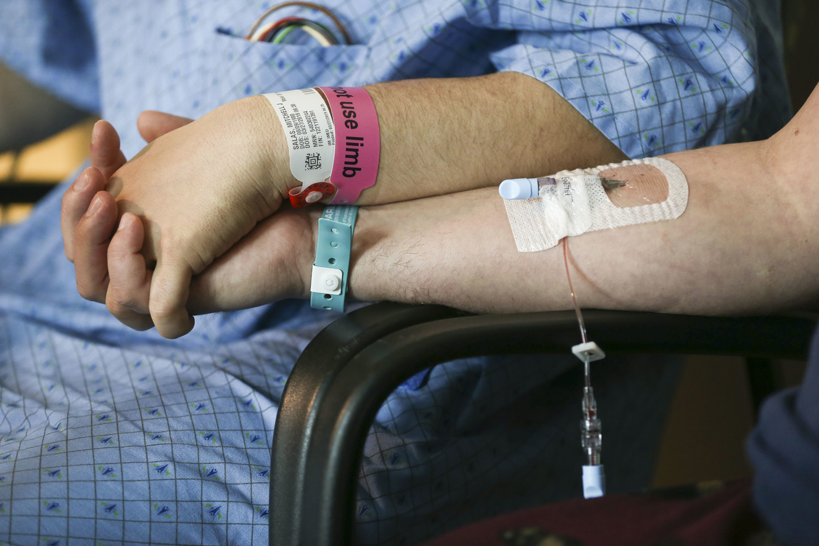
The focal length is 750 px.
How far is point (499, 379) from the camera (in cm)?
45.7
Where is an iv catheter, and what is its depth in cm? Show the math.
Position in the image: (587, 403)
Edge pixels: (565, 239), (597, 494)
Apparent size = sqrt((597 - 565)^2 + (494 - 239)^2) = 257 px
Physical size: about 12.9 cm
Depth = focal length * physical size / apparent size = 750 * 12.9 / 257 = 37.6 cm
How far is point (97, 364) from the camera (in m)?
0.51
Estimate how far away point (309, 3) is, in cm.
52.2
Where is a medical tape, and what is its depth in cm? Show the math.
Position in the image: (587, 205)
Edge pixels: (510, 221), (687, 184)
Apparent size = sqrt((687 - 510)^2 + (221 - 184)^2) = 181 px
Physical size: about 9.5 cm
Depth = focal length * physical size / apparent size = 750 * 9.5 / 181 = 39.4 cm
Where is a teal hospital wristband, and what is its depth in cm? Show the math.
Position in the image: (332, 257)
Edge pixels: (325, 308), (340, 205)
Apparent size = sqrt((340 - 325)^2 + (308 - 205)^2) = 104 px
Physical size: about 5.8 cm
Depth = focal length * physical size / apparent size = 750 * 5.8 / 104 = 41.8 cm
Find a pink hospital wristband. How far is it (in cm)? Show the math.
Position in the image: (353, 141)
Edge pixels: (351, 87), (354, 202)
Apparent size = sqrt((354 - 351)^2 + (202 - 87)^2) = 115 px
Physical size: about 6.4 cm
Depth = focal length * physical size / apparent size = 750 * 6.4 / 115 = 41.7 cm
